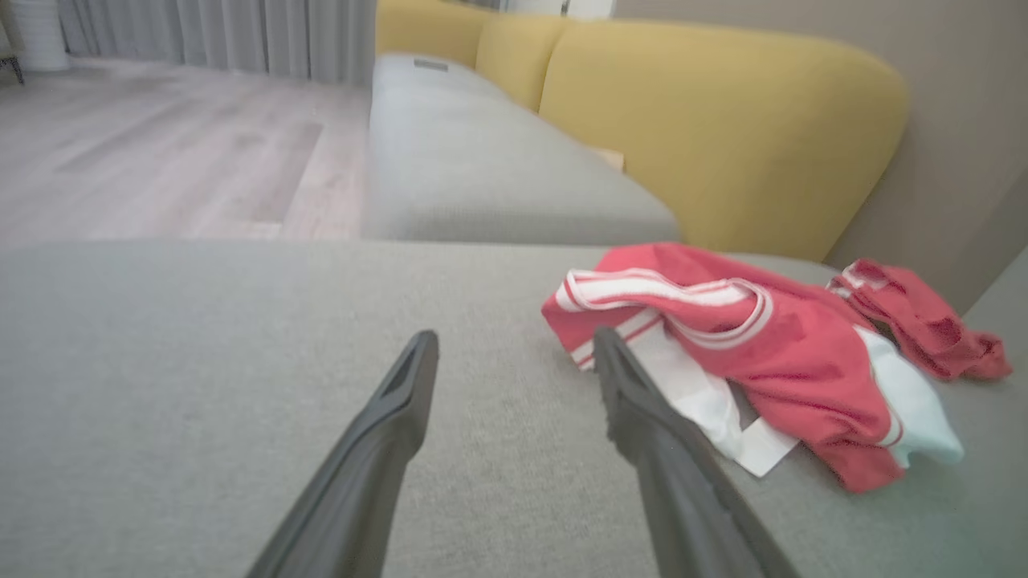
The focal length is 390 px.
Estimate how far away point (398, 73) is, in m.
1.563
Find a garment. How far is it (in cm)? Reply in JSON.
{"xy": [761, 326], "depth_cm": 25.8}
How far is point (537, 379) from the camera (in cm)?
25.9
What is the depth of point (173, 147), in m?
1.474
